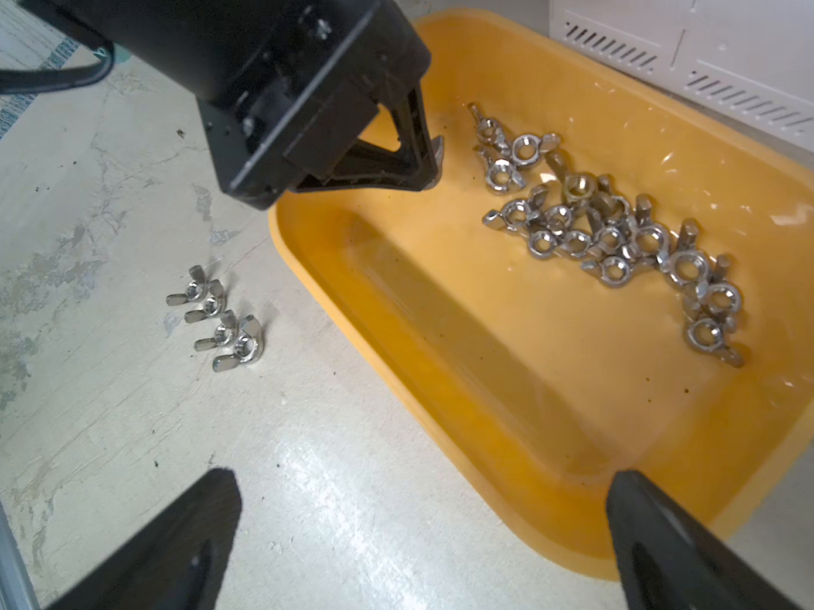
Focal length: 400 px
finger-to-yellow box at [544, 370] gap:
14 cm.
